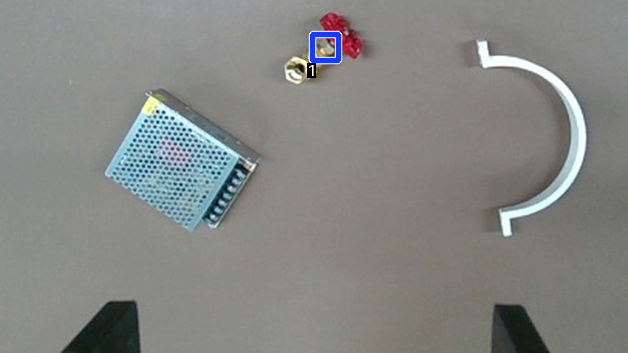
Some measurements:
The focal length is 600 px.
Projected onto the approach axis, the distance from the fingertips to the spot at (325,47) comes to 17.1 in.
